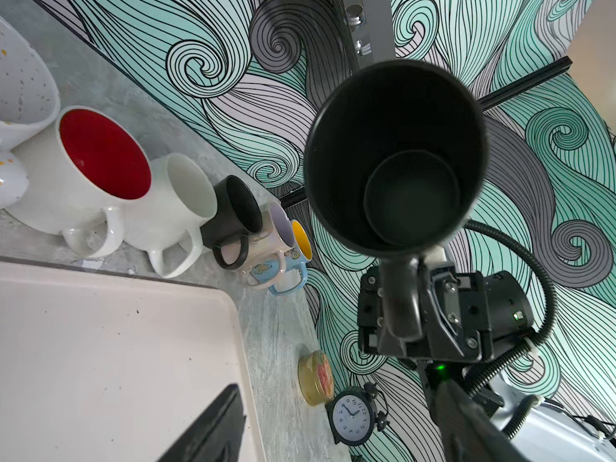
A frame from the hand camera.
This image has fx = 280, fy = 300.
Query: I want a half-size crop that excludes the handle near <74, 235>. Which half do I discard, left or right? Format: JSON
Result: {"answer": "left"}
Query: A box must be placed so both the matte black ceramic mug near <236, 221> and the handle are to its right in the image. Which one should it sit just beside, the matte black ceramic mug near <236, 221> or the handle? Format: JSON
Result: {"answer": "the handle"}
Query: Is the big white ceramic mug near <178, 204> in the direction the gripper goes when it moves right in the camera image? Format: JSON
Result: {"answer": "no"}
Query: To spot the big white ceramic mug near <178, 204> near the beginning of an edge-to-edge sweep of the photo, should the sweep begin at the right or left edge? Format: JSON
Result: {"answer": "left"}
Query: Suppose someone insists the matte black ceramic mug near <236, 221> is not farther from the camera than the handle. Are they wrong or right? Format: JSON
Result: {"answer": "wrong"}
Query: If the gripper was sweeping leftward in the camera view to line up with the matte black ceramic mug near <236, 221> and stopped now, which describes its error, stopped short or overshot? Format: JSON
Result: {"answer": "stopped short"}
